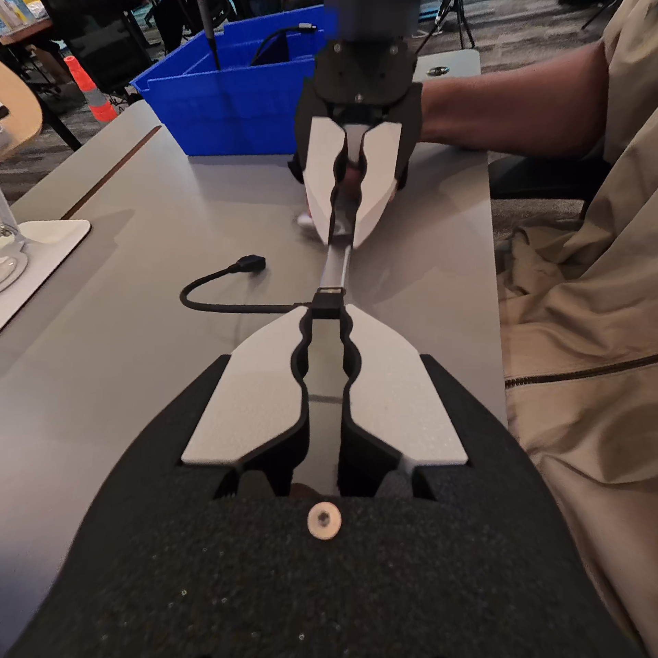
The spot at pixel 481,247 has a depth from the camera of 9.9 in.
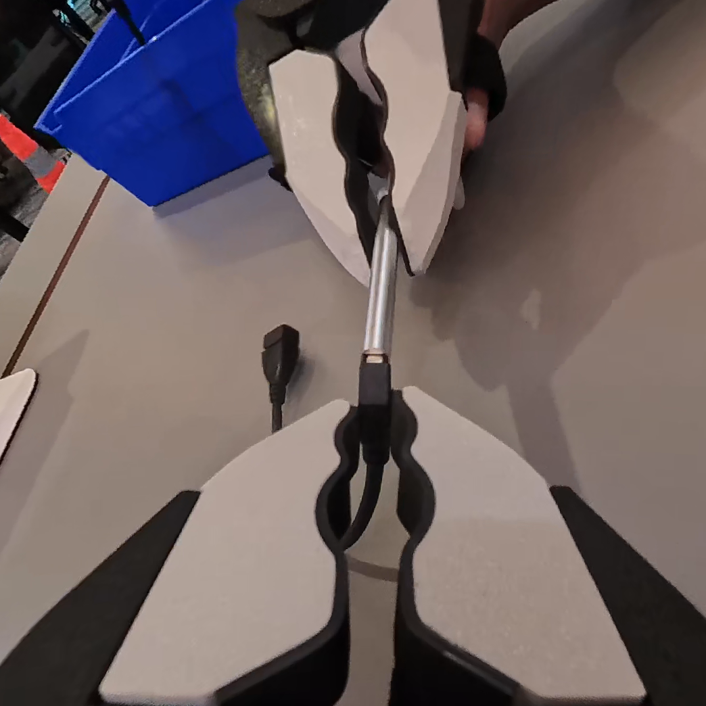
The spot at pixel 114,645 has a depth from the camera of 2.5 in.
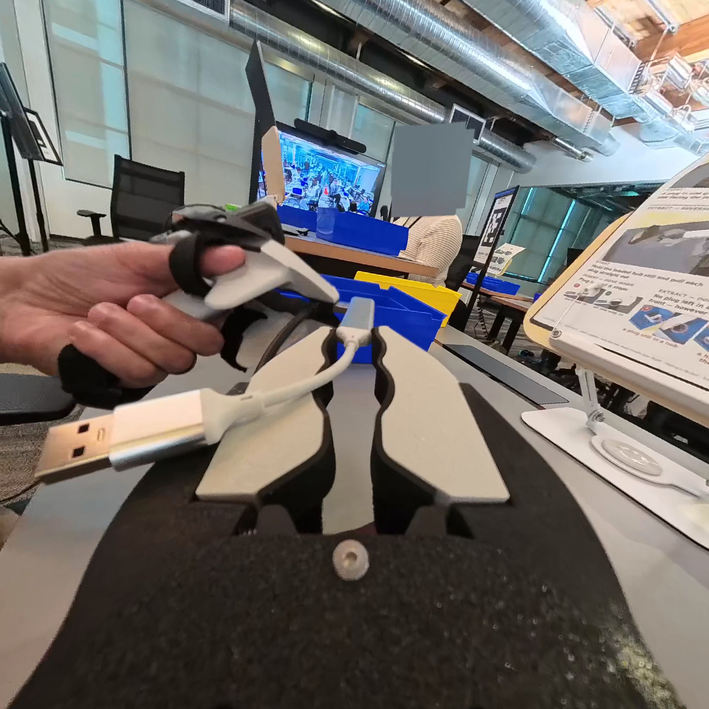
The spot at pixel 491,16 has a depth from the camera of 98.4 in.
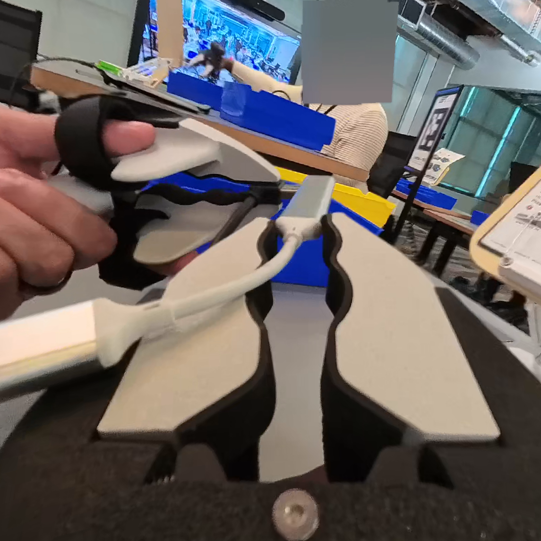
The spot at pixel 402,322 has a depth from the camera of 3.3 in.
